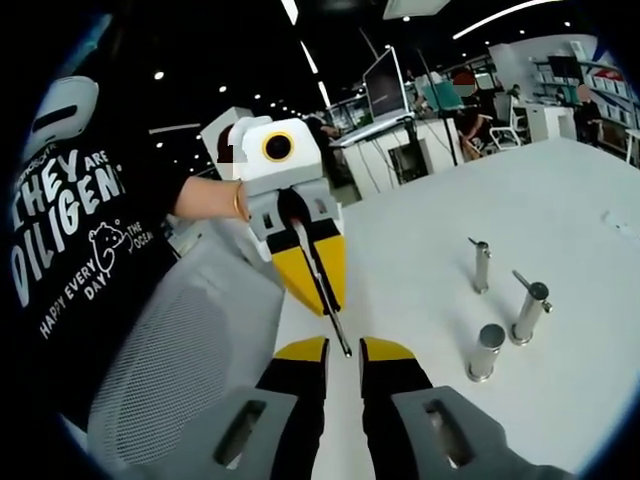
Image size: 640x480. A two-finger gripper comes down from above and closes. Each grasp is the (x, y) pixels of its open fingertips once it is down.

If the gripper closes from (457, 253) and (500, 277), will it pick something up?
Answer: Yes

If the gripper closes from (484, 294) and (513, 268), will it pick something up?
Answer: No

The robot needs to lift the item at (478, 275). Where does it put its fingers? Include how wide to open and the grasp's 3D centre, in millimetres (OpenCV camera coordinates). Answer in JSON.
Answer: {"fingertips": [[465, 277], [494, 257]], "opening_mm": 46, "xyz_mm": [156, 24, 184]}

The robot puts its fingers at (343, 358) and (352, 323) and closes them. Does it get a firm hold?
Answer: Yes

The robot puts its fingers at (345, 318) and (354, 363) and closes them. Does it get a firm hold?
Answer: Yes

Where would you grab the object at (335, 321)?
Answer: [[328, 339], [365, 345]]

